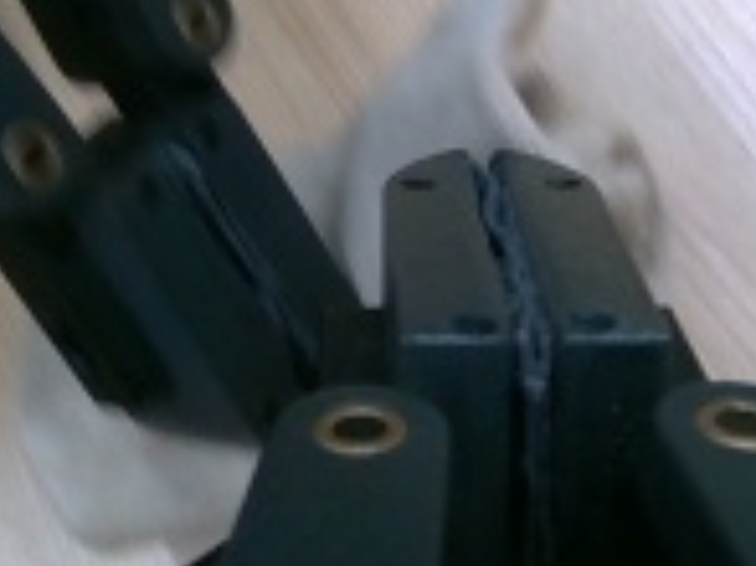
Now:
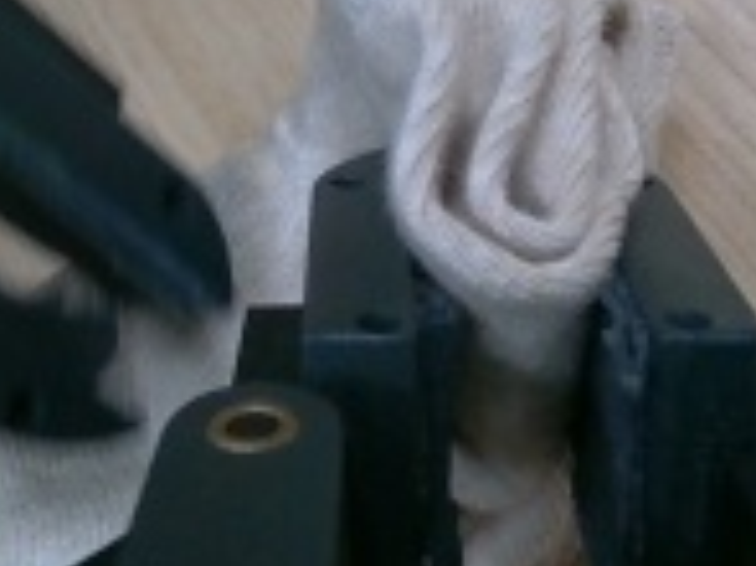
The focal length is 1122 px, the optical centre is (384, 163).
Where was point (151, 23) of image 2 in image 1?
hidden
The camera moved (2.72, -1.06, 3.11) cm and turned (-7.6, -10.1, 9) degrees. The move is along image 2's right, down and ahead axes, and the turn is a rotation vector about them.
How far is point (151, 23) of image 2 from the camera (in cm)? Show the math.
Match in image 1: hidden, so can't triangulate
Estimated depth ≈ 15.9 cm
